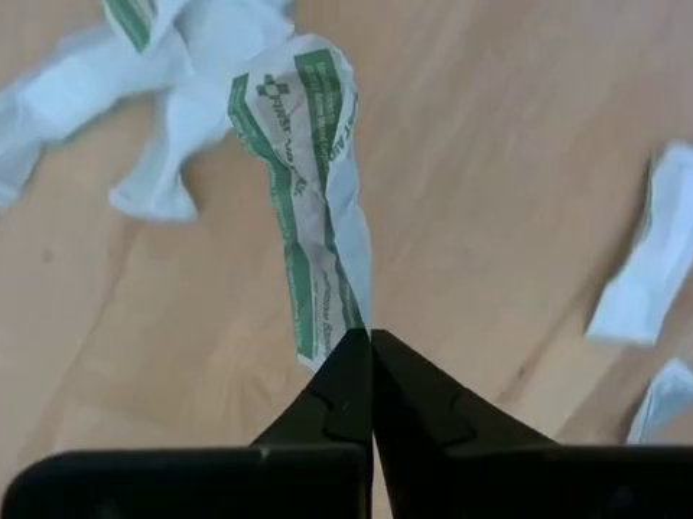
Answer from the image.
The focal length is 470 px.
The camera's distance to the spot at pixel (539, 228) comes out to 20.5 cm.
In this photo, of the spot at pixel (334, 281) and the spot at pixel (637, 264), the one closer to the camera is the spot at pixel (334, 281).
The spot at pixel (637, 264) and the spot at pixel (438, 263) are 9.2 cm apart.
Between the spot at pixel (438, 263) and the spot at pixel (576, 361), the lens is nearest to the spot at pixel (438, 263).
The scene depth at the spot at pixel (390, 351) is 9.2 cm.
As far as I can tell, the spot at pixel (201, 413) is 21.3 cm from the camera.
